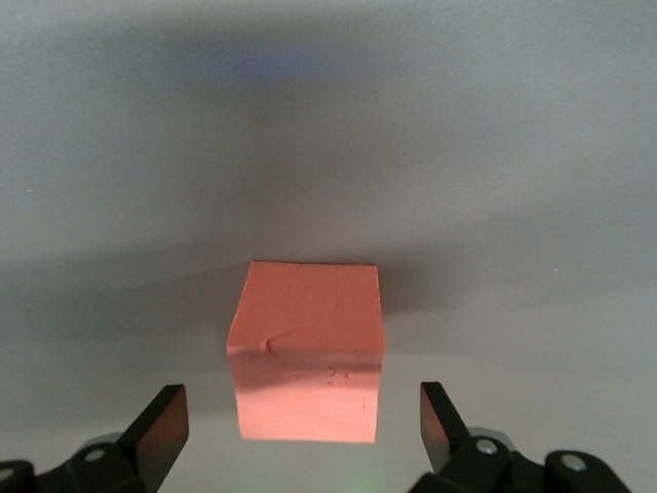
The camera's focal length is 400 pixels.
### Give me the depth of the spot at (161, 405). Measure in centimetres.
13.3 centimetres

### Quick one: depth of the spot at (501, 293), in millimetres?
215 millimetres

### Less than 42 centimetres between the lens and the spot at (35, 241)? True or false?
true

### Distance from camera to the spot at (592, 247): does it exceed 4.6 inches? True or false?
true

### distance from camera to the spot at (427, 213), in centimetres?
19.0 centimetres

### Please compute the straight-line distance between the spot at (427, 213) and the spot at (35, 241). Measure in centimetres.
19.9 centimetres

